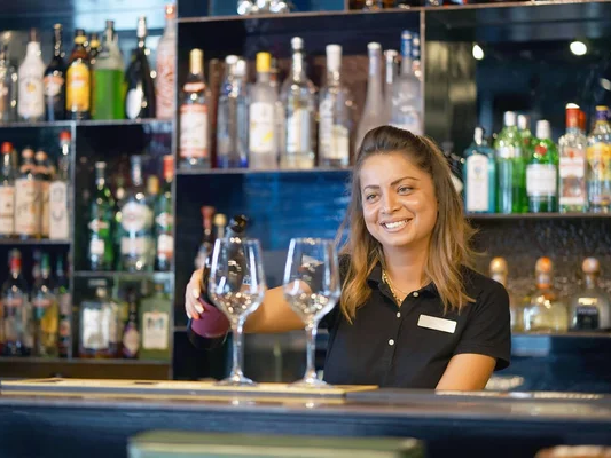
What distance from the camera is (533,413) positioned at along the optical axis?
1.18 metres

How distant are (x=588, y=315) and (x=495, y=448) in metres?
1.96

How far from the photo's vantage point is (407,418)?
1.23 m

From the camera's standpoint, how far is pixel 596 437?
1.18 metres

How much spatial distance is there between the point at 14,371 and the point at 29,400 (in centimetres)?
232

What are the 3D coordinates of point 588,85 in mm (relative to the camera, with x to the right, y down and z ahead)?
(832, -423, 3320)

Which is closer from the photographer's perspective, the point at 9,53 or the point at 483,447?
the point at 483,447

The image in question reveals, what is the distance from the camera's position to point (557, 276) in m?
3.28

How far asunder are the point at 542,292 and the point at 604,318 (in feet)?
0.60

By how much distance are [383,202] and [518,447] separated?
1008 mm

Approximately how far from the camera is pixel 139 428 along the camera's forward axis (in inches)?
52.3

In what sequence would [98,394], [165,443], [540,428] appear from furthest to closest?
[98,394] > [540,428] > [165,443]

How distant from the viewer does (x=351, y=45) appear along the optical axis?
3.47 metres

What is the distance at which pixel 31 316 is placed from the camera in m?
3.59

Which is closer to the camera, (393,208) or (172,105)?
(393,208)

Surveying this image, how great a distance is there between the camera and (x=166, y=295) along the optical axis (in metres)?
3.58

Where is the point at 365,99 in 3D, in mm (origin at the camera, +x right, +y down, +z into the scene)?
(181, -396, 3437)

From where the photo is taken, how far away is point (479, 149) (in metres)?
3.19

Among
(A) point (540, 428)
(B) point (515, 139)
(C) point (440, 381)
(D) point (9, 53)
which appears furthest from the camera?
(D) point (9, 53)

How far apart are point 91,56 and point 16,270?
0.72m

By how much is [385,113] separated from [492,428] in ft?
7.21

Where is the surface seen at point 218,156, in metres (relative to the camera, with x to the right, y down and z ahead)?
(-0.26, -0.22, 3.36)

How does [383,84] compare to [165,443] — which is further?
[383,84]
